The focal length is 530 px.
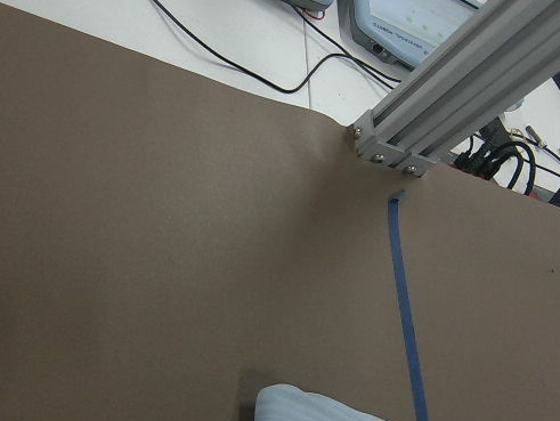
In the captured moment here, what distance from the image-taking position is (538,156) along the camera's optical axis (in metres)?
0.813

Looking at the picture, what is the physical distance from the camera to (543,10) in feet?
1.014

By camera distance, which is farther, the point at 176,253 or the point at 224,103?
the point at 224,103

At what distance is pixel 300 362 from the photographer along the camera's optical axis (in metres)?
0.310

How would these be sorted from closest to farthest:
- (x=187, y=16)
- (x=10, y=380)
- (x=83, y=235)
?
(x=10, y=380) < (x=83, y=235) < (x=187, y=16)

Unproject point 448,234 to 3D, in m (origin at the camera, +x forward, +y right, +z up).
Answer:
(0.439, 0.137, -0.020)

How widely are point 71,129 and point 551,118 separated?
83.4 centimetres

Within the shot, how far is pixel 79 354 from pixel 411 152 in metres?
0.281

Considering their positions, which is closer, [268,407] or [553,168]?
[268,407]

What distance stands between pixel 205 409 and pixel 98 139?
0.539 ft

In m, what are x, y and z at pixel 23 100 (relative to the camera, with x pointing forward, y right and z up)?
(0.296, -0.146, 0.062)

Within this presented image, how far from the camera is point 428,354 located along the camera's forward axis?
36.5 centimetres

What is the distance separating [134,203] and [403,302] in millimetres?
197

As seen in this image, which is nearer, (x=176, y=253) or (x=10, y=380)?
(x=10, y=380)

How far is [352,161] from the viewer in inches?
16.34

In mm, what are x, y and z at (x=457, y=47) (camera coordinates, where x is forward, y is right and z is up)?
(349, 115, 106)

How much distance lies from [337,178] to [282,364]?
153 mm

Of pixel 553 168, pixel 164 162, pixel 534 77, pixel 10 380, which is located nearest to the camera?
pixel 10 380

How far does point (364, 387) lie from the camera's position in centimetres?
32.5

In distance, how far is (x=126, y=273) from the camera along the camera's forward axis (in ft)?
0.920

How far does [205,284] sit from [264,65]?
1.169 ft

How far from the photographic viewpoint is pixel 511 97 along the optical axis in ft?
1.202

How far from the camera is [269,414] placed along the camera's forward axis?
0.282 meters
